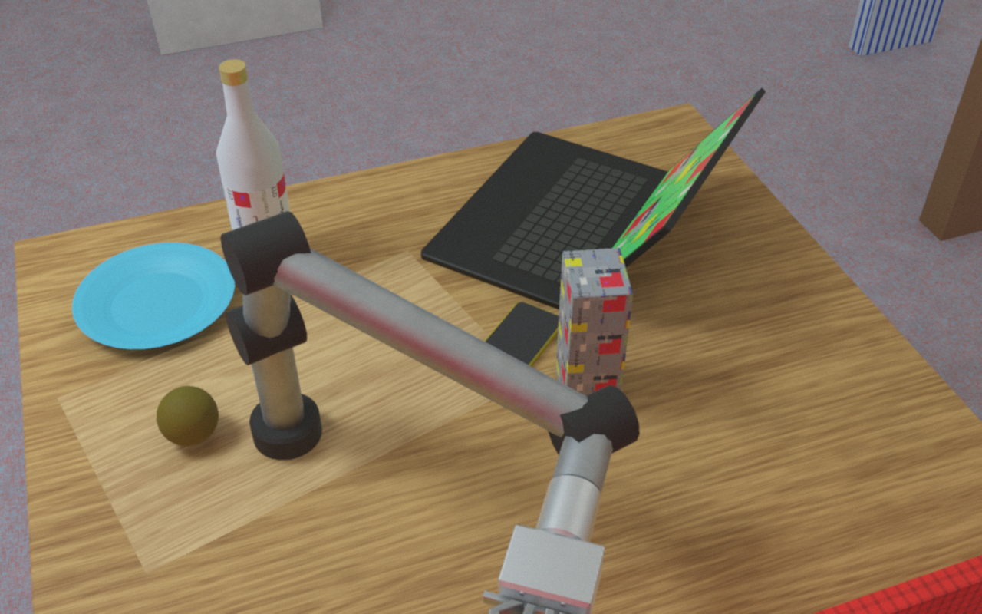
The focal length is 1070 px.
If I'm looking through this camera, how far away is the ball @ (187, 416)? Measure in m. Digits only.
1.15
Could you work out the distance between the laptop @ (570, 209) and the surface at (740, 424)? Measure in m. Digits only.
0.42
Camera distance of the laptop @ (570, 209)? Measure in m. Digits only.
1.49
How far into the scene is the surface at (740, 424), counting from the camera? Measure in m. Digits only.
1.22
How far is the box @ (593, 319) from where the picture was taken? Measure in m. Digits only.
1.13
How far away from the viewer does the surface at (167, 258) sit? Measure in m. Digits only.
1.42
